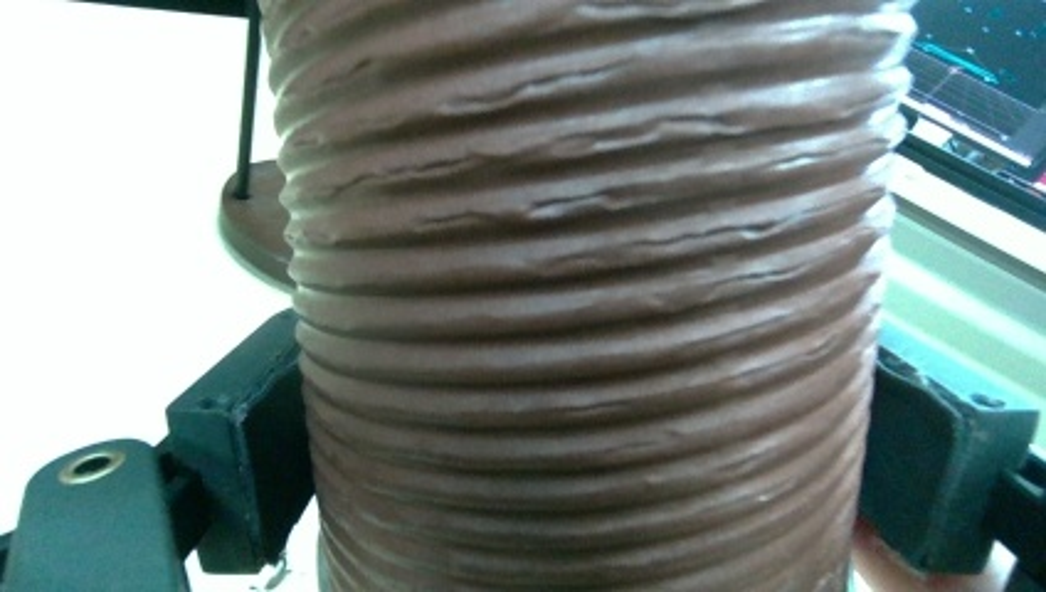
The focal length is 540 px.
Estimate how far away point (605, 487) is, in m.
0.050
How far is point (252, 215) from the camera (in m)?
0.233
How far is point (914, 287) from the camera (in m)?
1.332
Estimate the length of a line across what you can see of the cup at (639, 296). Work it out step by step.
Actual span ≈ 6.4 cm
Endpoints: (294, 296), (877, 296)
Apparent span = 877 - 294 = 583 px
